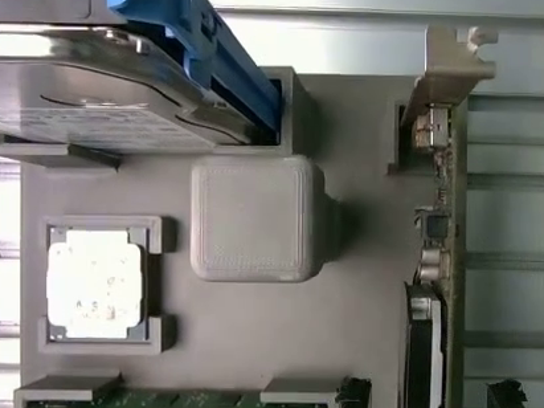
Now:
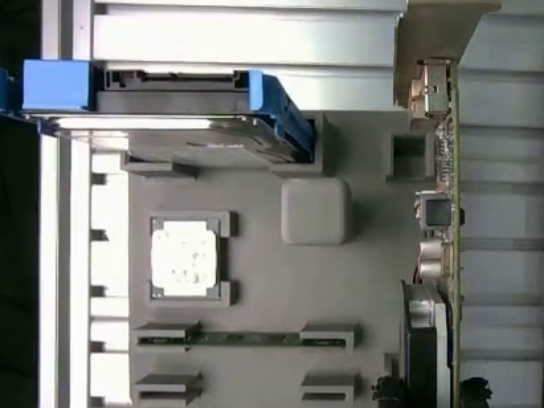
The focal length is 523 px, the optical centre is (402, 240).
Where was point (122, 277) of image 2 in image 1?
[14, 309]
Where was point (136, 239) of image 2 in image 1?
[30, 256]
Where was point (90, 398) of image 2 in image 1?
out of view
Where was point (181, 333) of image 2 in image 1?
[88, 394]
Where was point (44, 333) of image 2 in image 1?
out of view
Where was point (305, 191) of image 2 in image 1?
[234, 179]
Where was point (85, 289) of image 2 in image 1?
out of view
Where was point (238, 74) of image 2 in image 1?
out of view
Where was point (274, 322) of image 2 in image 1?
[228, 374]
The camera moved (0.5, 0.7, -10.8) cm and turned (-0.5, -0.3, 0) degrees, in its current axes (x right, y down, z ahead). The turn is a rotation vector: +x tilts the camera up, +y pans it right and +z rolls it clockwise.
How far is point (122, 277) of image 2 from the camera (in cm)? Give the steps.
Same point in image 1: (14, 309)
Lens distortion: too large to triangulate
Estimated depth ≈ 37.0 cm
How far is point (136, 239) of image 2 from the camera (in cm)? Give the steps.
Same point in image 1: (30, 256)
Lens distortion: small
With the camera's turn undone = (30, 256) rotated by (0.5, 0.3, 0) degrees = (34, 251)
Shift in x = 34 − 136 = -102 px
Pixels from centre = 34 − 402 = -368 px
Depth = (focal length × move right − pixels from centre × move ahead) ÷ shift = (523 × 0.5 − (-368) × (-10.8)) ÷ (-102) = (261.5 − 3974.4) ÷ (-102) = -3712.9 ÷ (-102) = 36.4 cm
